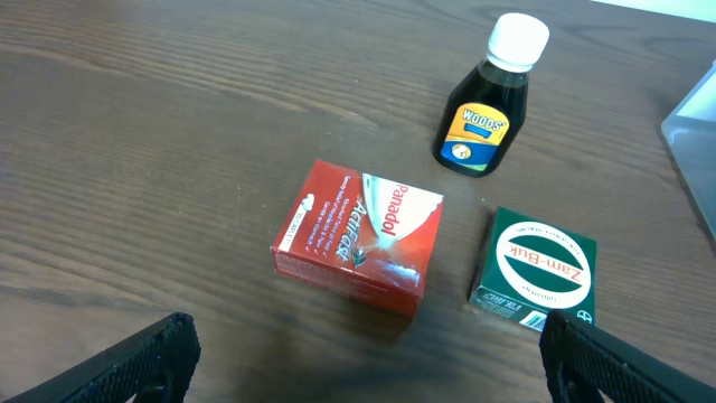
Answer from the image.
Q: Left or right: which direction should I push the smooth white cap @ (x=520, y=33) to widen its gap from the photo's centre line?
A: right
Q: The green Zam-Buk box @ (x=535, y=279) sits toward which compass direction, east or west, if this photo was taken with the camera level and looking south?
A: west
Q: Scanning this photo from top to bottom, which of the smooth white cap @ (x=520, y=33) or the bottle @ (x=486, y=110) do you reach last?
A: the bottle
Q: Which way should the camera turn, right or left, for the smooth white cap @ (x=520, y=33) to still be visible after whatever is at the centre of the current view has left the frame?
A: right
